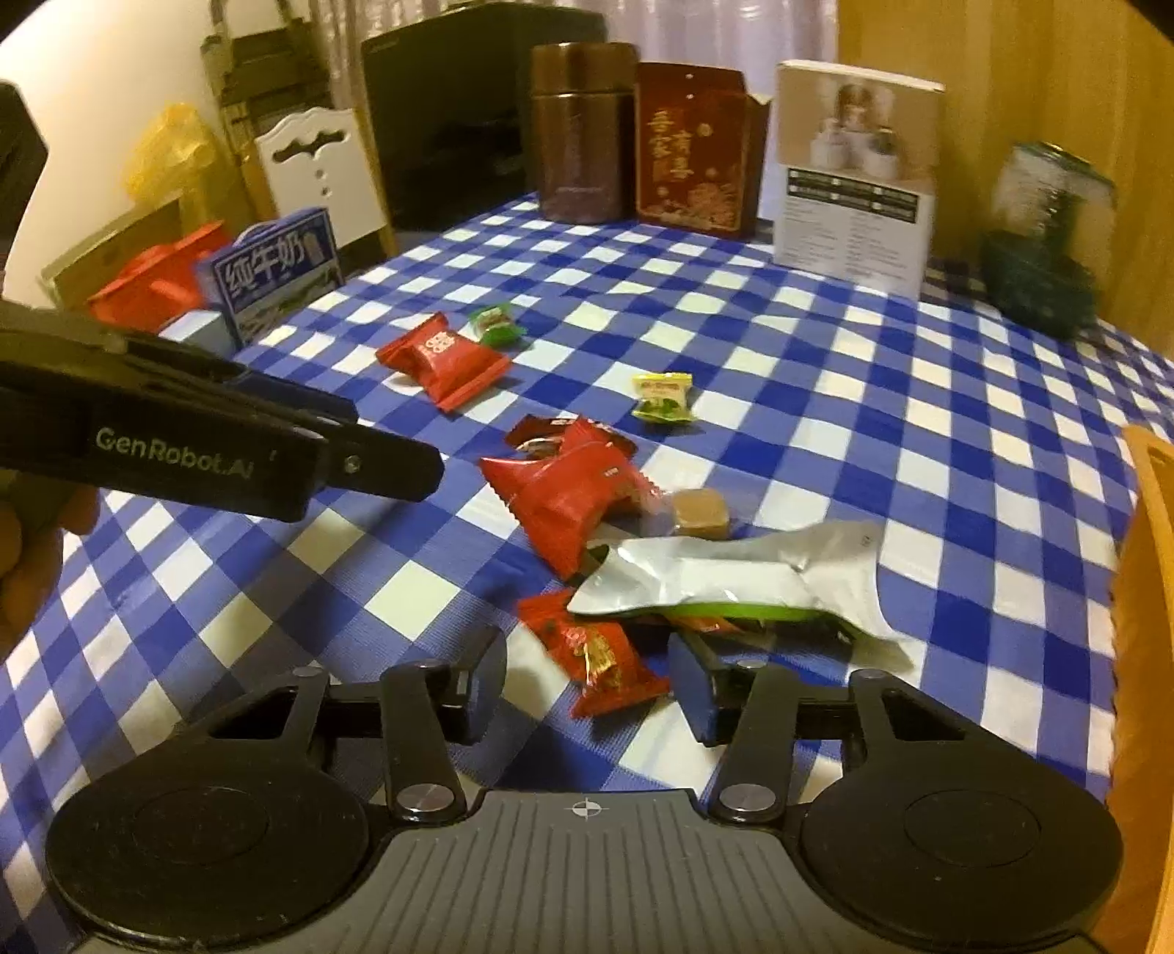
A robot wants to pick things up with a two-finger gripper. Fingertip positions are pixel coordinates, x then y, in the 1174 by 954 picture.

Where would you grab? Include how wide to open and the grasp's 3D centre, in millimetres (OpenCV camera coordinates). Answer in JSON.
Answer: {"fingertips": [[367, 390], [470, 334]], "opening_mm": 75, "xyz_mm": [-97, -86, 305]}

